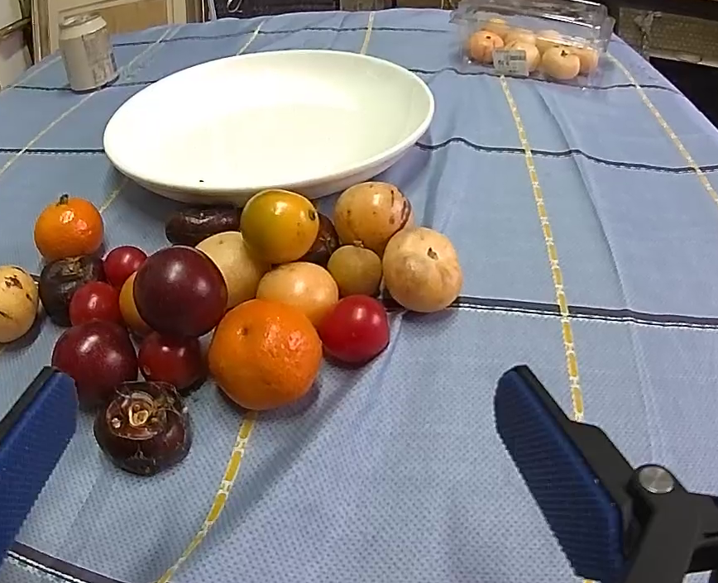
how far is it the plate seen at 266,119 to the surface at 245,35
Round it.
approximately 0.30 metres

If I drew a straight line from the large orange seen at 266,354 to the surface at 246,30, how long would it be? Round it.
approximately 0.60 metres

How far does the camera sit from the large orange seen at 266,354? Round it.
approximately 0.20 metres

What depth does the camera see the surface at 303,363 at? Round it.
approximately 0.21 metres

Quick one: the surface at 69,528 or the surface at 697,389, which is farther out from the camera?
the surface at 697,389

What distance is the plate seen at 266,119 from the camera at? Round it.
approximately 0.42 metres

